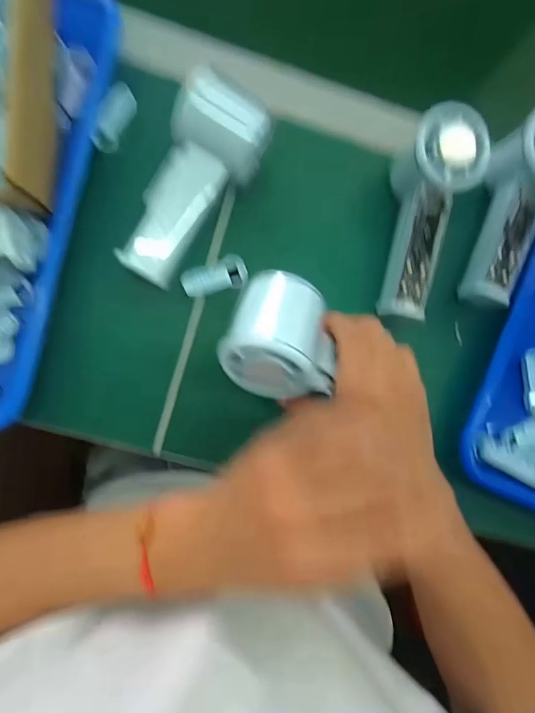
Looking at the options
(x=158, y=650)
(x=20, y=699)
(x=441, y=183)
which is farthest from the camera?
(x=441, y=183)

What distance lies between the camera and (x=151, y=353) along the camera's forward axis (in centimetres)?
39.3

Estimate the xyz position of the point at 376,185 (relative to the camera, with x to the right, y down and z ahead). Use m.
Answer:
(0.094, -0.148, 0.348)

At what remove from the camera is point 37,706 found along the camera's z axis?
169 mm

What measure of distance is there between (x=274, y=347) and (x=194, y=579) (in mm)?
132

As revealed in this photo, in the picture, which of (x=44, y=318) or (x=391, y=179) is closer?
(x=44, y=318)

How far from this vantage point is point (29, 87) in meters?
0.242

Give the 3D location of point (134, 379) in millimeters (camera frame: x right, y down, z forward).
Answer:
(-127, 22, 385)

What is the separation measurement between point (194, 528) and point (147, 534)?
0.026 metres

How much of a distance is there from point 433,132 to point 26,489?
20.29 inches

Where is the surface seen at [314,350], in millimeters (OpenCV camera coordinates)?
(29, -4, 247)

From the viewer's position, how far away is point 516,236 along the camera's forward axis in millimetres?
321

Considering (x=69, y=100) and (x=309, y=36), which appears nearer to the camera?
(x=69, y=100)

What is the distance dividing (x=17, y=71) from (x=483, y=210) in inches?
13.86

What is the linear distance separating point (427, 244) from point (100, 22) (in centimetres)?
29.3

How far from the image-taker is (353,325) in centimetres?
25.7

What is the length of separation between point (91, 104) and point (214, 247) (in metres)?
0.139

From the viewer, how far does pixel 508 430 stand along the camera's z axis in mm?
347

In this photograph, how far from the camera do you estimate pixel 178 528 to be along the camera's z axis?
0.221 metres

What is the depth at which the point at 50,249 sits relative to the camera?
0.914 feet

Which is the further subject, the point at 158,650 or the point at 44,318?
the point at 44,318

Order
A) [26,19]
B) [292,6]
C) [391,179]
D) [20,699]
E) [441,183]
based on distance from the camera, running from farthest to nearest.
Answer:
[292,6] > [391,179] > [441,183] > [26,19] > [20,699]

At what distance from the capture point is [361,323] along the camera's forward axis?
259 mm
